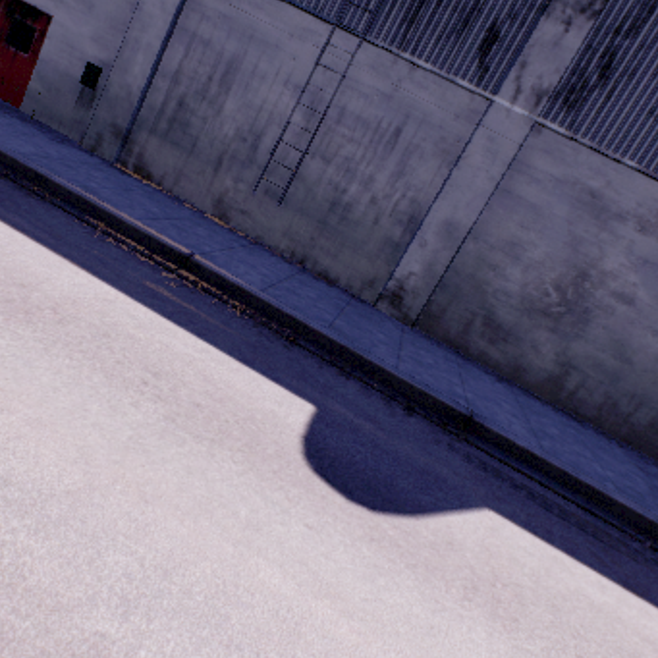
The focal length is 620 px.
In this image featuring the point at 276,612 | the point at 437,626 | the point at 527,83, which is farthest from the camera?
the point at 527,83

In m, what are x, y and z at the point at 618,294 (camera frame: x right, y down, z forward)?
(5.82, -0.73, 13.51)

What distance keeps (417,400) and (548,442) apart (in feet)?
8.26

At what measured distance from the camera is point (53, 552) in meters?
3.32

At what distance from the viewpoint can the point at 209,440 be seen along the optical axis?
536 centimetres

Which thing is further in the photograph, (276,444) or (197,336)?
(197,336)

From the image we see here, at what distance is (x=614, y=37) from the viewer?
41.5 ft

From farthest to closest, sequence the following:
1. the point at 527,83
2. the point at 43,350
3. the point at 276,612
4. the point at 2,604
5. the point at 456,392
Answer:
the point at 527,83 → the point at 456,392 → the point at 43,350 → the point at 276,612 → the point at 2,604

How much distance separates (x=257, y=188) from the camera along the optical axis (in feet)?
46.2

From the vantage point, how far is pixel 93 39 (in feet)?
45.7

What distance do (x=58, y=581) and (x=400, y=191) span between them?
38.5 ft

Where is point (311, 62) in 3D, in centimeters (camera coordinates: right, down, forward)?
(-45, -583, 1342)

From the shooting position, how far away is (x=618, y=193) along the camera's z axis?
1315 centimetres

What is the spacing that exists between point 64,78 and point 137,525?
1371cm

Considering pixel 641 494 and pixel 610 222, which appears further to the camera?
pixel 610 222

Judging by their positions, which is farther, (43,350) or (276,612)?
(43,350)

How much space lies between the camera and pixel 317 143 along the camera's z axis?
45.0 feet

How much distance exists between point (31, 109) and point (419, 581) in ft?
47.4

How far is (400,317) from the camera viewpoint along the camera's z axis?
13968 mm

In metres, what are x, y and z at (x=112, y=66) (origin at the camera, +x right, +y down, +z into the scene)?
(-5.10, -6.16, 13.80)

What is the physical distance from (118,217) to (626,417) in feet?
36.5

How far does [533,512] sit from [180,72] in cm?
1165

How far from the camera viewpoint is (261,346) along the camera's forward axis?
842 cm
